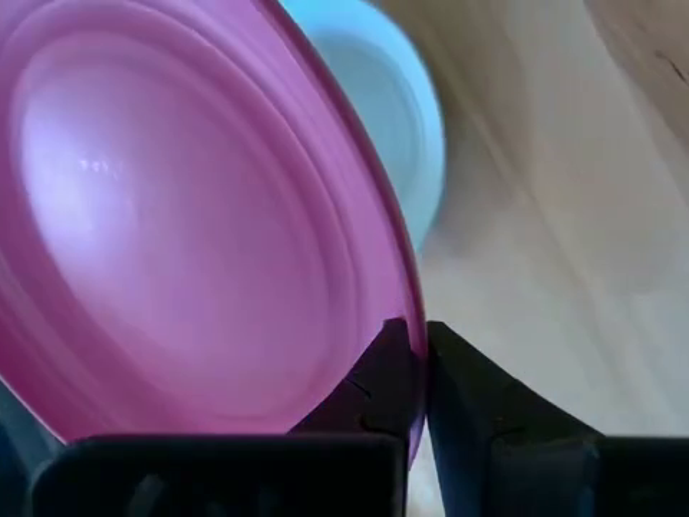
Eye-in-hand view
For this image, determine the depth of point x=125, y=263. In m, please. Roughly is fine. 0.17 m
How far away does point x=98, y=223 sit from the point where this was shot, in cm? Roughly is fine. 17 cm
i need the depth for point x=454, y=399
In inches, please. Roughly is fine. 3 in
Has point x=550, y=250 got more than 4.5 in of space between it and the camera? yes
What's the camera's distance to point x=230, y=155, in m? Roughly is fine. 0.14 m
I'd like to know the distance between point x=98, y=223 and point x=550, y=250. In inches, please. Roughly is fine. 9 in
